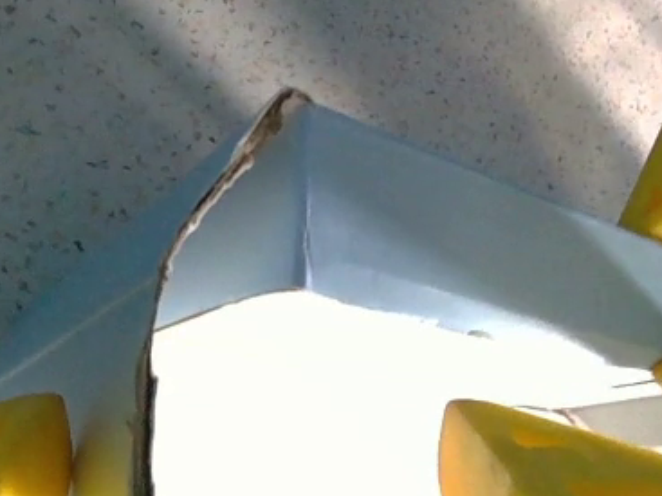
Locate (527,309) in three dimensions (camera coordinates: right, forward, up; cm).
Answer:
(3.1, 11.9, -1.0)

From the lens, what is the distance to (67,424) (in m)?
0.092

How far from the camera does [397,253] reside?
0.104m

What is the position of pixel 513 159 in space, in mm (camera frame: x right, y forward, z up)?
(83, 332, 41)

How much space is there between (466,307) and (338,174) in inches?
1.15

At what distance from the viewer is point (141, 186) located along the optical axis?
219 millimetres

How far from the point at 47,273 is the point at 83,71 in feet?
0.213

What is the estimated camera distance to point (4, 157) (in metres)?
0.193

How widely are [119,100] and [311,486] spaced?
14.2 centimetres

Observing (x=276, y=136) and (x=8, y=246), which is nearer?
(x=276, y=136)

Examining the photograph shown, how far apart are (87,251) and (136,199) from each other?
23mm

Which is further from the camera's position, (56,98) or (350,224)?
(56,98)

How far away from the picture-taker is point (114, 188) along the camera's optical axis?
0.213m

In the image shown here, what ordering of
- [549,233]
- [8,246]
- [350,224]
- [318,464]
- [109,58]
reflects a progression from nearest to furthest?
[350,224]
[549,233]
[8,246]
[109,58]
[318,464]

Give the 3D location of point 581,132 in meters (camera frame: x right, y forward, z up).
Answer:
(0.126, 0.369, 0.059)

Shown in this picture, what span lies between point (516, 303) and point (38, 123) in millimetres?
151

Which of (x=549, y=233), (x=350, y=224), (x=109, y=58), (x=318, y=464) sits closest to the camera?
(x=350, y=224)

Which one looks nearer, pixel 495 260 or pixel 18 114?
pixel 495 260

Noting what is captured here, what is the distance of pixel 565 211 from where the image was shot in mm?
131

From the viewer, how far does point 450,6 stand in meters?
0.322

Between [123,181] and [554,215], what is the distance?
13.6cm

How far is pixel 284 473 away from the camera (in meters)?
0.237

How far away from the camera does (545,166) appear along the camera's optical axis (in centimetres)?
34.6
